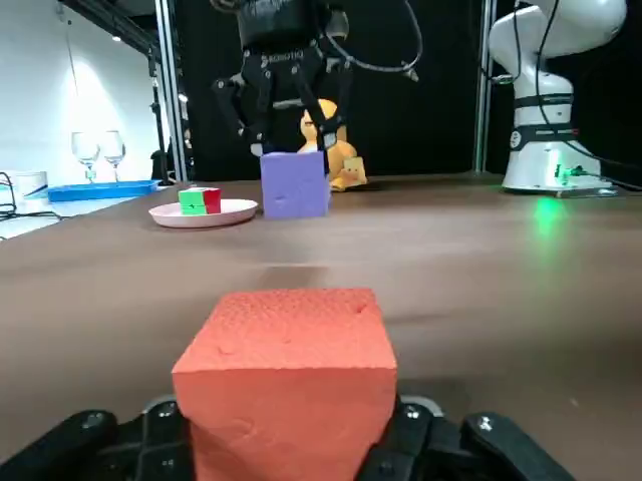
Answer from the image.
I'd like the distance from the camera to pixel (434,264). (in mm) about 395 mm
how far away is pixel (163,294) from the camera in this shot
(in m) about 0.34 m
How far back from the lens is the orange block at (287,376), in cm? about 10 cm
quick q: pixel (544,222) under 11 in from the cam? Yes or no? no
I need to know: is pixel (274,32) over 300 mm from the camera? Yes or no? yes
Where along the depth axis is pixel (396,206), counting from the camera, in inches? about 30 in
